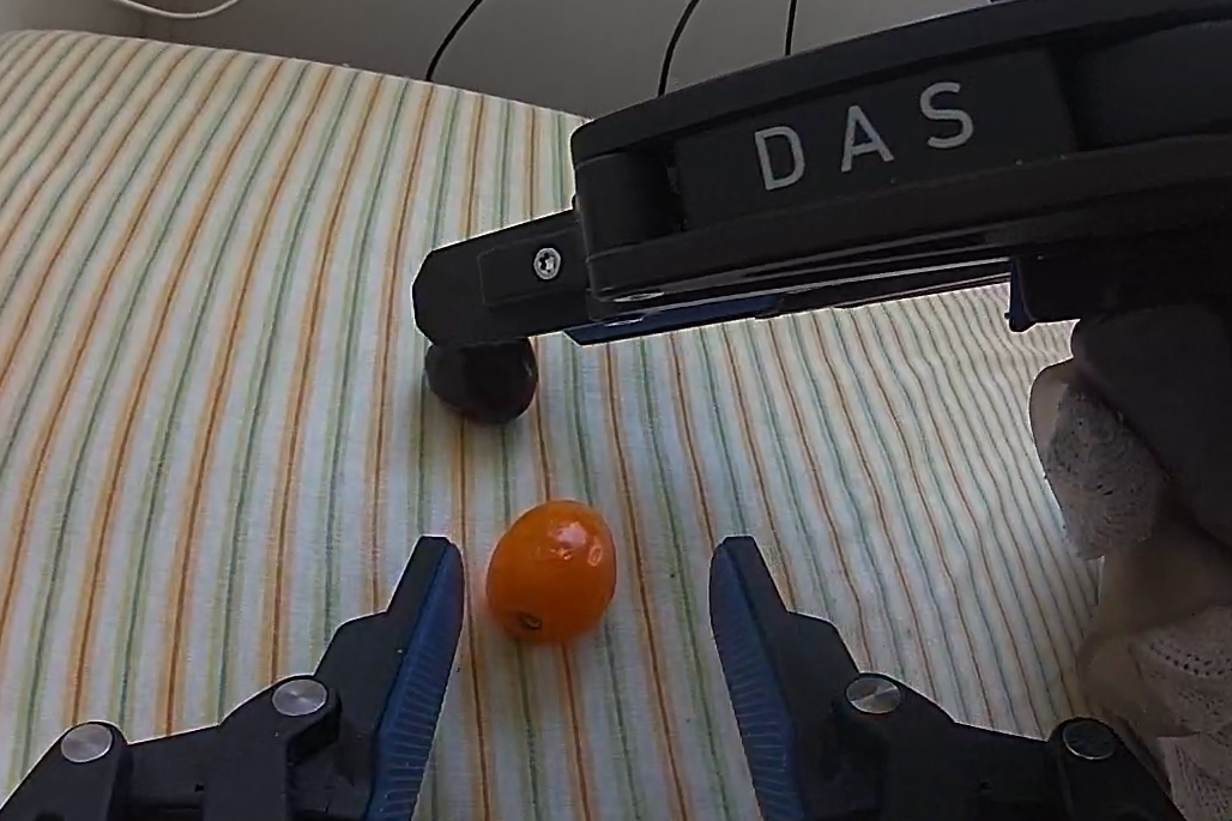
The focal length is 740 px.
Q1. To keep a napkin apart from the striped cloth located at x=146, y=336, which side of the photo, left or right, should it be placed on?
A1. right

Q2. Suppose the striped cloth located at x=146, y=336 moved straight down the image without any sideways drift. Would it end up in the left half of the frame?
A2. yes

